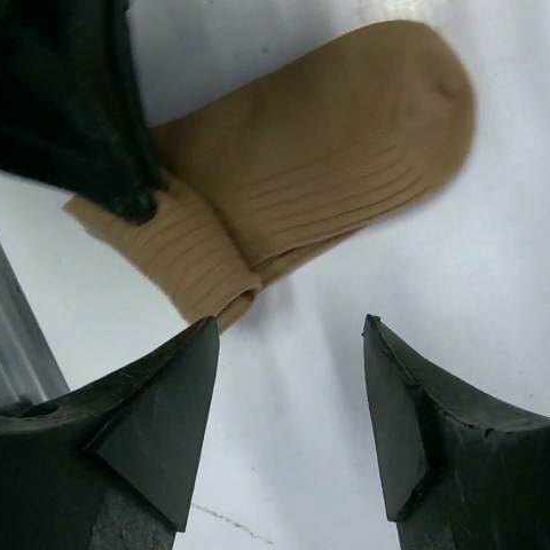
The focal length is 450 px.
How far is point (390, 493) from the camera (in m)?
0.10
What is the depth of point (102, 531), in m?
0.07
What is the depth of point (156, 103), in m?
0.21
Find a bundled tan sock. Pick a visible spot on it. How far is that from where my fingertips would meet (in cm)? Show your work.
Where the fingertips would meet: pixel (288, 328), depth: about 14.9 cm
Bundled tan sock: pixel (347, 134), depth: about 19.3 cm
Forward = object depth - fingertip depth = 19.3 - 14.9 = 4.4 cm
Right of the fingertips: about 2.4 cm
Down from the fingertips: about -7.8 cm
Total distance = sqrt(forward^2 + right^2 + down^2) = sqrt(4.4^2 + 2.4^2 + (-7.8)^2) = 9.3 cm
